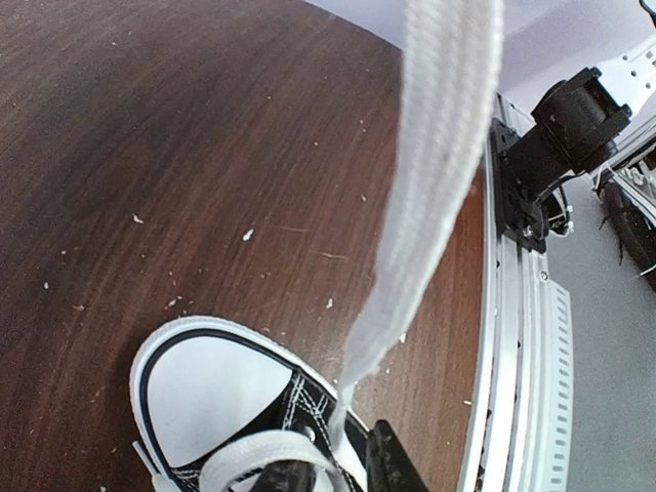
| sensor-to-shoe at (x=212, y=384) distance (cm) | 13 |
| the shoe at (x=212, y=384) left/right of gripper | left |
